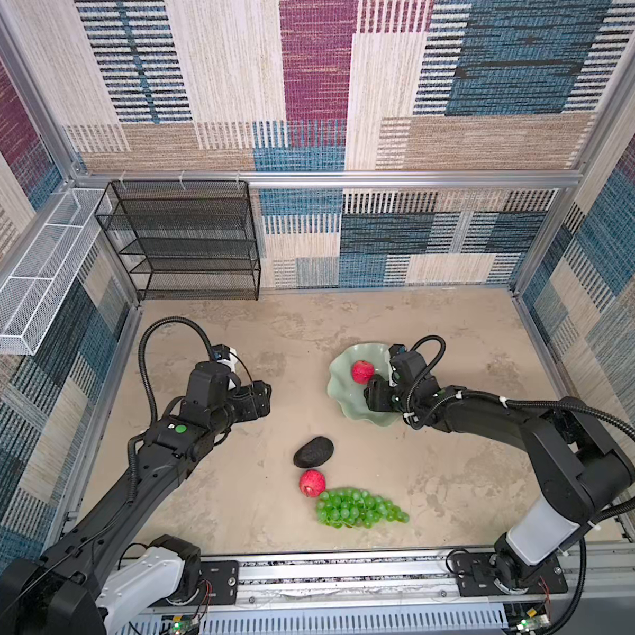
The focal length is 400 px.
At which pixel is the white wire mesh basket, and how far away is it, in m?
(18, 323), 0.712 m
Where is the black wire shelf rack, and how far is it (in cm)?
(175, 240), 112.2 cm
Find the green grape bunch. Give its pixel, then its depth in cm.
(337, 507), 80.2 cm
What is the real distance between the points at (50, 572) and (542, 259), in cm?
127.4
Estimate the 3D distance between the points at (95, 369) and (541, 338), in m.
1.239
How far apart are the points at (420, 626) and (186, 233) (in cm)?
104.0
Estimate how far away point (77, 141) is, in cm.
90.0
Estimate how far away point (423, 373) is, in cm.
75.1
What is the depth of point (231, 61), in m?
0.779
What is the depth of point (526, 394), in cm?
100.7
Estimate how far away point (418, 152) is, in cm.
94.2
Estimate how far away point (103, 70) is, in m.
0.788
